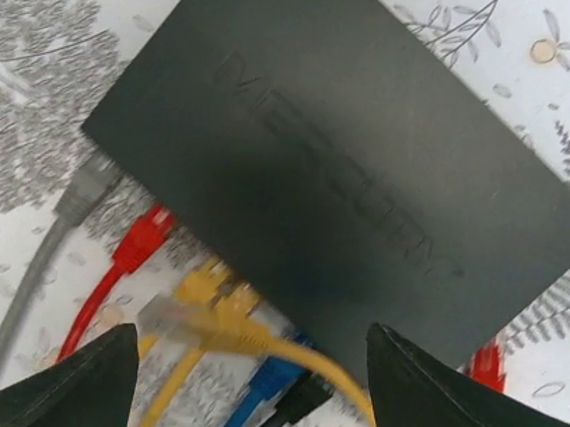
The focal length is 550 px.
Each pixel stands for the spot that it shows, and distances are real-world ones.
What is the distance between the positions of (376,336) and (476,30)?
0.13 metres

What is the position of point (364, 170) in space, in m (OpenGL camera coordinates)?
(0.027, 0.014, -0.189)

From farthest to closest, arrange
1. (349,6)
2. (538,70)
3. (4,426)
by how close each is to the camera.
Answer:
(538,70)
(349,6)
(4,426)

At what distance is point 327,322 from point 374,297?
0.02 metres

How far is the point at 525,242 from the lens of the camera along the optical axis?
190 mm

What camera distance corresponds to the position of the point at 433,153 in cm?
18.8

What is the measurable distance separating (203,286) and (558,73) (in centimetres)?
15.1

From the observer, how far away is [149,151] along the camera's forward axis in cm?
19.1

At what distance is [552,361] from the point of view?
0.22 m

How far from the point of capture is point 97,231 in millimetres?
221

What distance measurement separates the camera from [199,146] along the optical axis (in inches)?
7.50

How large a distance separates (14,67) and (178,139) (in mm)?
80

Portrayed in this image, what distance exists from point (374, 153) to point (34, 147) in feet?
0.44

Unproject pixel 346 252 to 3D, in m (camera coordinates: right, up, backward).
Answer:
(0.021, -0.014, -0.193)

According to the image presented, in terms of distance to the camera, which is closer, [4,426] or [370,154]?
[4,426]

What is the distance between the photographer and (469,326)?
0.19m

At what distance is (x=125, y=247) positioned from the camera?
0.21 m

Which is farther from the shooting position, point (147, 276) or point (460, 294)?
point (147, 276)

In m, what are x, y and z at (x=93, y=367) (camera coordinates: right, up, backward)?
(-0.039, -0.031, -0.107)

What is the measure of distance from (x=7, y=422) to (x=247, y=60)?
13.9 centimetres

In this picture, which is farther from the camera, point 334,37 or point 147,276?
point 147,276

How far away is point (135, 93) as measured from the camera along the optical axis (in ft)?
0.62

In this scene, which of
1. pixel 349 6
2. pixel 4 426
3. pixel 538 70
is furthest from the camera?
pixel 538 70
